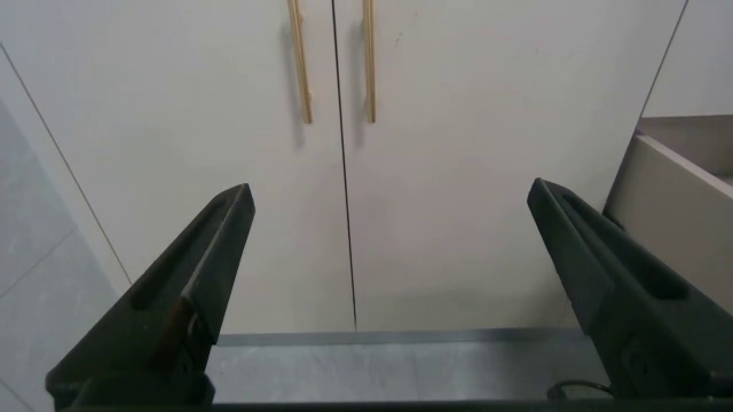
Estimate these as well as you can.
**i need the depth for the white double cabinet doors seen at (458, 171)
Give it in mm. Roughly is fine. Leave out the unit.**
512

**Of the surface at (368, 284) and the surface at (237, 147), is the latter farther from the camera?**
no

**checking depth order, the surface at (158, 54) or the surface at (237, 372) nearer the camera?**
surface at (158, 54)

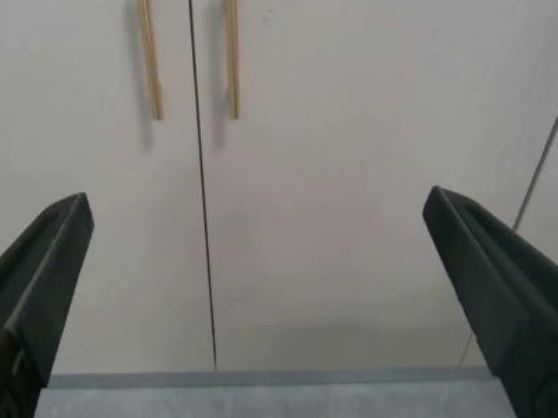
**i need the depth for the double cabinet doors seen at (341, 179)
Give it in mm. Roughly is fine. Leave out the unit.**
527

